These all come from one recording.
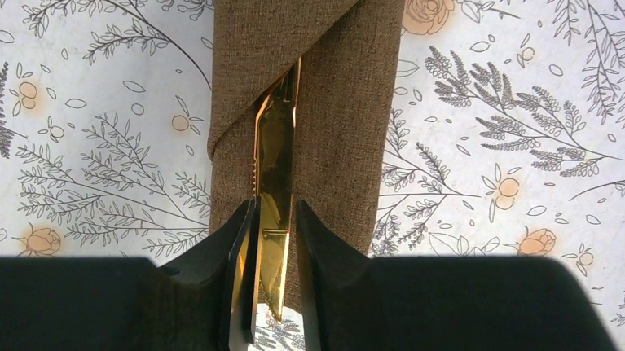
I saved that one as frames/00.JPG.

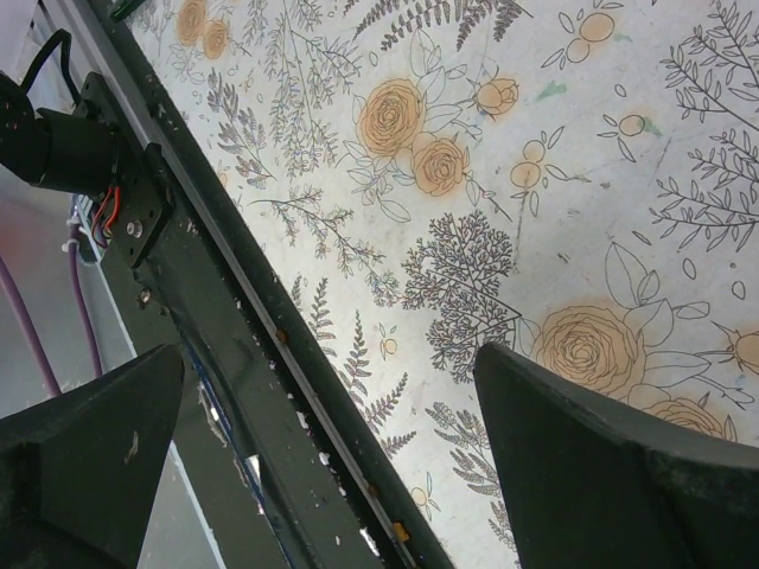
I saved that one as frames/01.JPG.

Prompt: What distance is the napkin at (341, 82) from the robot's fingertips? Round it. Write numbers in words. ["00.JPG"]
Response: Six centimetres.

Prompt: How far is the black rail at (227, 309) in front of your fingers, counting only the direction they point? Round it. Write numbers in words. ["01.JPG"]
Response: Thirteen centimetres.

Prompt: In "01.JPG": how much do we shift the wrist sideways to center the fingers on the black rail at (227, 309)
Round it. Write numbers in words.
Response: Seven centimetres to the left.

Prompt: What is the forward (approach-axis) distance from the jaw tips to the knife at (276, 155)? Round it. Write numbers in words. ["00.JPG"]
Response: Three centimetres.

